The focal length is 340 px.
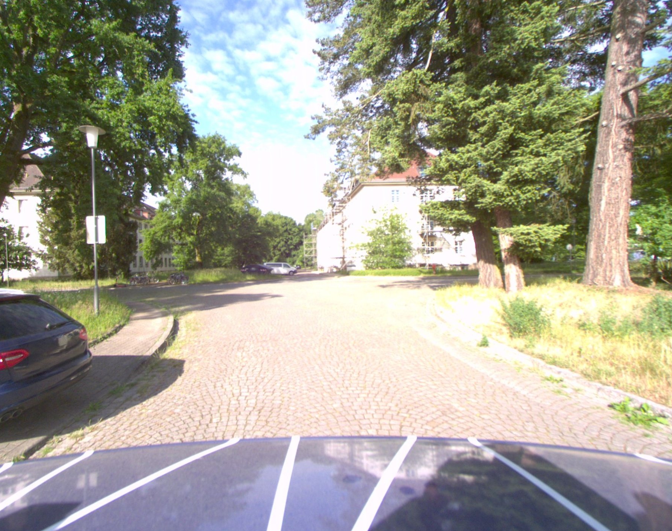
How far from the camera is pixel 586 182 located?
1443 centimetres

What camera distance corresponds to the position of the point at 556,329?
23.8 feet

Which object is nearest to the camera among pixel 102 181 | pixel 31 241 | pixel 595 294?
pixel 595 294

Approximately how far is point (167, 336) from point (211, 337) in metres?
1.06

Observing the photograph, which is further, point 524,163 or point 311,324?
point 524,163

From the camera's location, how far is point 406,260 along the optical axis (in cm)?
4712

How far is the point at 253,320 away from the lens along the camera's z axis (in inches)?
403

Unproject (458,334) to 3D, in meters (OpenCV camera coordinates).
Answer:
(2.81, 1.63, 8.57)

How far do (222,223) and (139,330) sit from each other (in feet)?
145

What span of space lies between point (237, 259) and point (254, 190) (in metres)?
21.6

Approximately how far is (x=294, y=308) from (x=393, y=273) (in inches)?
972

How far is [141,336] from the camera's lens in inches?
316

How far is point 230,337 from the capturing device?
7984 mm

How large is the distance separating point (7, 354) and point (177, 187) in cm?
5352

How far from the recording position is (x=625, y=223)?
11.0m

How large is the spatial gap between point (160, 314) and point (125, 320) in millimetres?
2124

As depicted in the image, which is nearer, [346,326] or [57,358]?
[57,358]

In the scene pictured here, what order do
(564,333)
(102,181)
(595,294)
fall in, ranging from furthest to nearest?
1. (102,181)
2. (595,294)
3. (564,333)

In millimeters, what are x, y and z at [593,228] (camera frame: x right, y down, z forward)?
(7682, -1122, 11489)

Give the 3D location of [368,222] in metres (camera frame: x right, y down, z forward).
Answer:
(3.61, -5.18, 42.88)

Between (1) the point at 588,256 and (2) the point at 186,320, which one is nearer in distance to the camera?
(2) the point at 186,320

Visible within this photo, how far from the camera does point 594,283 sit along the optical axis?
11.5 metres

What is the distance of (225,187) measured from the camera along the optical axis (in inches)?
2015
